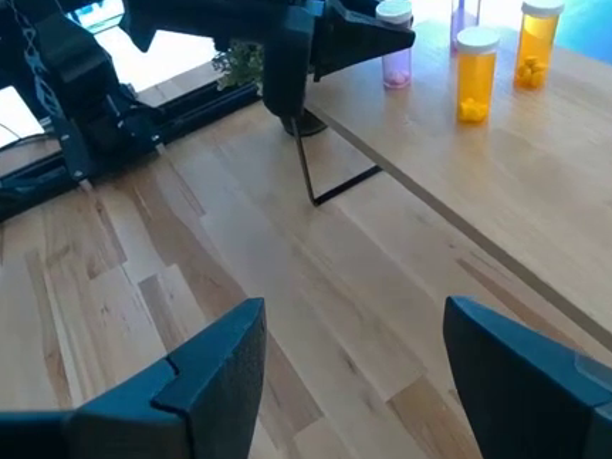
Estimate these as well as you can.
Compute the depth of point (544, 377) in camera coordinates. 2.6 inches
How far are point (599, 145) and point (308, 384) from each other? 10.7 inches
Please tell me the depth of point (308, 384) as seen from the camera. 14.7 inches
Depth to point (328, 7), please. 12.1 inches
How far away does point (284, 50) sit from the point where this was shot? 11.9 inches
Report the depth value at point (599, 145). 11.5 inches
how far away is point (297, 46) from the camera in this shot 11.8 inches
